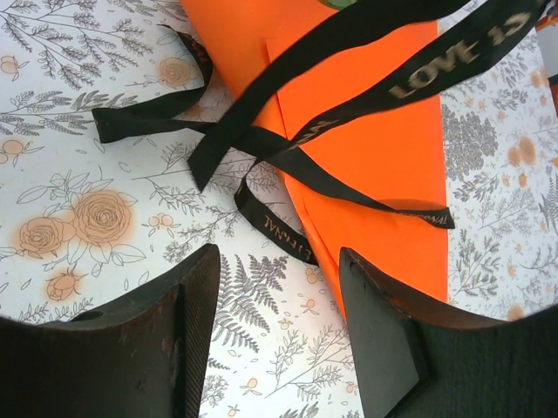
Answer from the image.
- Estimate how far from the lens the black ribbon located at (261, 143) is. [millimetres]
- 276 mm
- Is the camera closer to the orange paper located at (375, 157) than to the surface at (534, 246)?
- Yes
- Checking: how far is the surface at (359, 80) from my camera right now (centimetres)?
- 34.7 cm
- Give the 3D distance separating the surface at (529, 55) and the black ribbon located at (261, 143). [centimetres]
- 58.6 cm
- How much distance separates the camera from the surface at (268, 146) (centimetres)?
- 27.7 cm
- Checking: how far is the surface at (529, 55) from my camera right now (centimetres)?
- 58.4 cm
